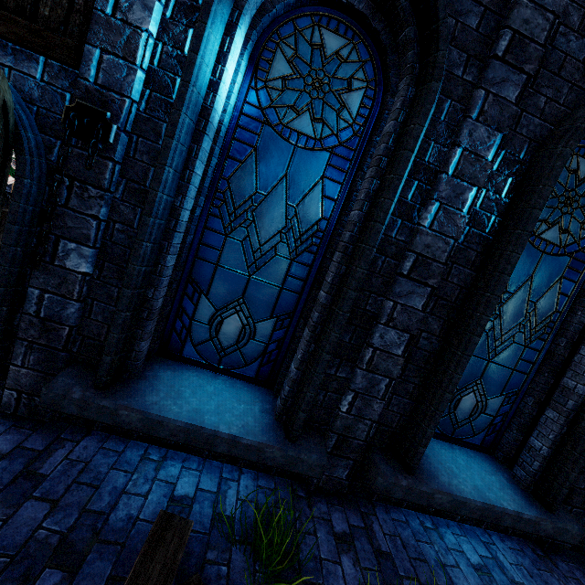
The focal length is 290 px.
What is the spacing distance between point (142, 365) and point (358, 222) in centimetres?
245

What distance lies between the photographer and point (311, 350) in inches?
110

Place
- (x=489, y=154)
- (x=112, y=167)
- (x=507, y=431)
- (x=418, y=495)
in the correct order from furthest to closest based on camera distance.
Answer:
(x=507, y=431) > (x=418, y=495) > (x=489, y=154) > (x=112, y=167)

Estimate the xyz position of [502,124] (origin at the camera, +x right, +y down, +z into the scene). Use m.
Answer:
(1.82, -1.46, 2.54)

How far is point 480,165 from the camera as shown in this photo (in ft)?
8.51

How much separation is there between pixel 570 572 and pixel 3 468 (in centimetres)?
572

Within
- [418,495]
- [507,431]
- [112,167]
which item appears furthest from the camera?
[507,431]

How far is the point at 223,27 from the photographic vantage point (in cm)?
221

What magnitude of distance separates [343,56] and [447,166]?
1440mm

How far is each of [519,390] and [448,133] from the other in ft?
10.3

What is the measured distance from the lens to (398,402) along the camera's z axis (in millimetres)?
3045

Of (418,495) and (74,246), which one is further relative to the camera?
(418,495)

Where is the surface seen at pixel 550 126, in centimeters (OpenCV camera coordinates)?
(234, -150, 265)

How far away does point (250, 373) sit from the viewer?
3271 mm

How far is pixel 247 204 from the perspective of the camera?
2.93m

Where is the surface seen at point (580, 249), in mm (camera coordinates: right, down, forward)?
(3287, -484, 3334)

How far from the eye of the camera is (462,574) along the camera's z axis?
276 cm

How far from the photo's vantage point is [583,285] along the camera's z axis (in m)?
3.42

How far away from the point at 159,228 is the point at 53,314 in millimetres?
1220

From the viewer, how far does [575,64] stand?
8.42 ft

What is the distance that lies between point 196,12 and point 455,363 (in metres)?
3.66

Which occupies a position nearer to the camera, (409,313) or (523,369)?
(409,313)

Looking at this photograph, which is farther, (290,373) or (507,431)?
(507,431)
